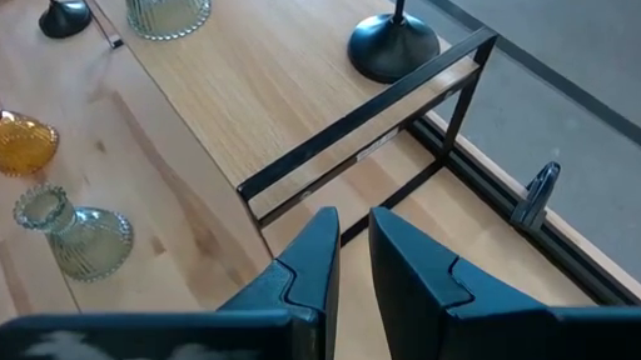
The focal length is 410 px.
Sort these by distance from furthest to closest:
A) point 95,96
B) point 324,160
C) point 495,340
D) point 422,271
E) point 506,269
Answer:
point 95,96 > point 506,269 > point 324,160 > point 422,271 > point 495,340

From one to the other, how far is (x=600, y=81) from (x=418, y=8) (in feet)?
2.538

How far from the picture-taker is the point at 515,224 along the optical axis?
1.240 feet

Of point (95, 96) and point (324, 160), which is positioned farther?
point (95, 96)

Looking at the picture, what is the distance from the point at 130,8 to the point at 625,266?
139.2 cm

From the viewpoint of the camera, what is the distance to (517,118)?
1.440m

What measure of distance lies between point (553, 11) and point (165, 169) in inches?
73.33

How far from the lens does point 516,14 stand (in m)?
1.704

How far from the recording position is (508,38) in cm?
163.9

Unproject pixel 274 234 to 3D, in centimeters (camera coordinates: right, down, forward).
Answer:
(-4.4, 5.1, 39.3)

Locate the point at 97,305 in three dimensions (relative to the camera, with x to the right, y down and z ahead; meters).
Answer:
(-0.199, 0.112, 0.368)

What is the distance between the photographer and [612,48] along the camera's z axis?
158.5 centimetres

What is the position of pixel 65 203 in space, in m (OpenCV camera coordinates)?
(-0.203, 0.018, 0.325)

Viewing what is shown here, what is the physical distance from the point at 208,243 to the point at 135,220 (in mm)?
80

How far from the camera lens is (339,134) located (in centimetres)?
23.1

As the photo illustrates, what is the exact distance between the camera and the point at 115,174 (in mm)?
435

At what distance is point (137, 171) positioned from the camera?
0.435 meters

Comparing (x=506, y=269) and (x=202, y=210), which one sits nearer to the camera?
(x=506, y=269)

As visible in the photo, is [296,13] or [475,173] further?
[475,173]

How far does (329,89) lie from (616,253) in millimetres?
1276

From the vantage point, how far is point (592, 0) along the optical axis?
1723 millimetres

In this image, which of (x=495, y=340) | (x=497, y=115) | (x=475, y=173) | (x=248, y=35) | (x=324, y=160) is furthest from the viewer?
(x=497, y=115)
